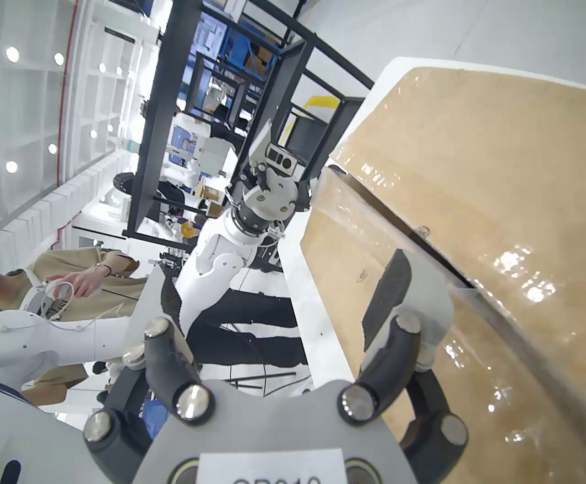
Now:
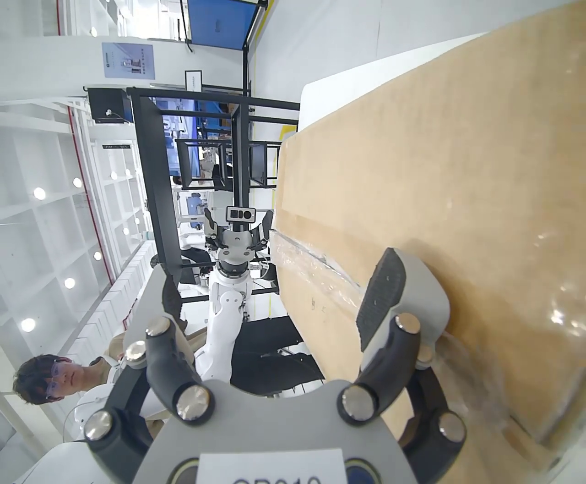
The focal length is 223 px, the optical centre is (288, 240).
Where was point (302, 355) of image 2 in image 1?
[252, 337]
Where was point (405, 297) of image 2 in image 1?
moved
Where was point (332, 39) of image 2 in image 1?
[403, 32]
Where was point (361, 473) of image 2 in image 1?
on the gripper
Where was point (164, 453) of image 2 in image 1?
on the gripper
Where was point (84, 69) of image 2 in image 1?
out of view
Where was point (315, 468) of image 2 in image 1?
on the gripper
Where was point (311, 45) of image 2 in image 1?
[378, 28]
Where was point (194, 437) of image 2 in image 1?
on the gripper
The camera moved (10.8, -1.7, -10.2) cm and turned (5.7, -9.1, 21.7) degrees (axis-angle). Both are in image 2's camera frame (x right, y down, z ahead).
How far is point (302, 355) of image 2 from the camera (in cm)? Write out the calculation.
Match in image 1: (252, 337)
Lens distortion: small
Corrected for the turn = (252, 337) rotated by (-5.7, 9.1, -21.7) degrees = (331, 364)
Disparity in x = 331 - 302 = 29 px
Pixels from centre = 331 - 288 = 43 px
Depth = (focal length * move right - pixels from centre * move ahead) / disparity = (223 * 10.8 - 43 * (-10.2)) / 29 = (2408.4 - (-438.6)) / 29 = 2847 / 29 = 98.2 cm
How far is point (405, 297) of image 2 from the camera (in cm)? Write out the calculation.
Match in image 1: it moved, so can't triangulate
Depth by eye ≈ 7.6 cm
